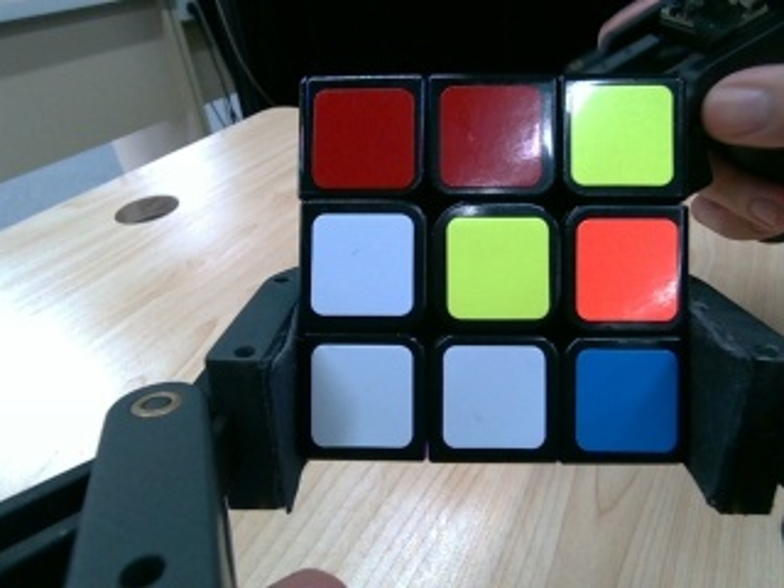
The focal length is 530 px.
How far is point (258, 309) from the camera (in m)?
0.086
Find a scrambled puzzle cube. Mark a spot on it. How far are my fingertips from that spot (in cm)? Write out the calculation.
Where the fingertips would meet: at (470, 303), depth ≈ 11.2 cm
Scrambled puzzle cube: at (493, 305), depth ≈ 8.2 cm
Ahead = object depth − fingertip depth = 8.2 − 11.2 = -3.0 cm
Right of the fingertips ≈ 0.1 cm
Down from the fingertips ≈ 0.0 cm
Total distance = √(ahead² + right² + down²) = √((-3.0)² + 0.1² + 0.0²) = 3.0 cm
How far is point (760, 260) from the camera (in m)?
0.320
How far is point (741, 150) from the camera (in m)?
0.207
